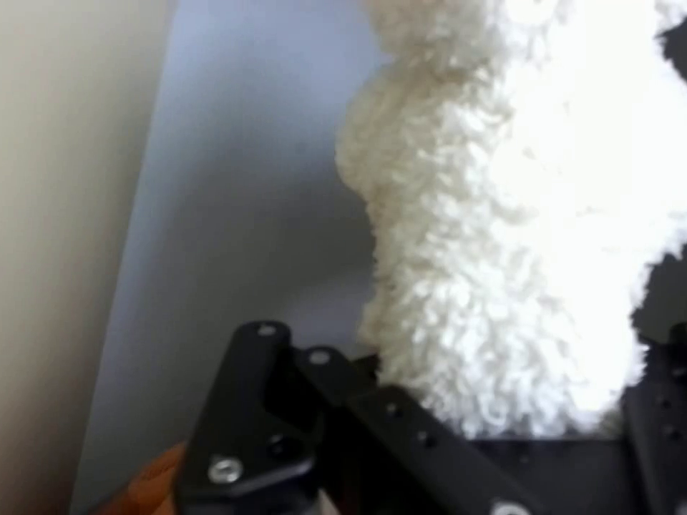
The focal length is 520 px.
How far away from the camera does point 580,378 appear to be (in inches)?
3.81

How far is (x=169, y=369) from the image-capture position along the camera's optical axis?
0.262 meters

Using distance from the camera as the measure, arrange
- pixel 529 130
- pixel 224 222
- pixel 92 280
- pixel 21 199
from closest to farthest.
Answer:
pixel 529 130, pixel 21 199, pixel 92 280, pixel 224 222

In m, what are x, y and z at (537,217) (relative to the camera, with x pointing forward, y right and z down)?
(0.108, 0.041, -0.009)

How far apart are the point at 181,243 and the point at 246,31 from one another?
10.0 centimetres

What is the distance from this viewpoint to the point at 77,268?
206mm

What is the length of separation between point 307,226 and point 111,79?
0.102 meters

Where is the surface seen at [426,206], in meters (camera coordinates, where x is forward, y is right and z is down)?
(0.115, 0.018, -0.011)

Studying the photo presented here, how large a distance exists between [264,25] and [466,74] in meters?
0.151

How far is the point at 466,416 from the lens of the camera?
0.307 ft

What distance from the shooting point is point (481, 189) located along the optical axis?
0.109m

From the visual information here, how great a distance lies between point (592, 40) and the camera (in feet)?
0.357

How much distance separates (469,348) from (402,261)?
0.025 metres

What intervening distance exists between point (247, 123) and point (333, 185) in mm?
48

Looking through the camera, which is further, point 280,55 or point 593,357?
point 280,55

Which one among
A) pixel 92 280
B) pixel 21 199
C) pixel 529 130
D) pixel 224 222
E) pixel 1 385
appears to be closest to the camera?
pixel 529 130

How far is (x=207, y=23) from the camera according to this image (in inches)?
9.21

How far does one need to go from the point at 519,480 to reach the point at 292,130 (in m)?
0.200

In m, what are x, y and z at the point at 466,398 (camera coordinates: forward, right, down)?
(0.096, 0.023, 0.026)

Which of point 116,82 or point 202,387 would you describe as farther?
point 202,387

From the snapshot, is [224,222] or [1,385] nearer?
[1,385]

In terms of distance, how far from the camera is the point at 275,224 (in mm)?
253

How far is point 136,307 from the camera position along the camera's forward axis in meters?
0.255
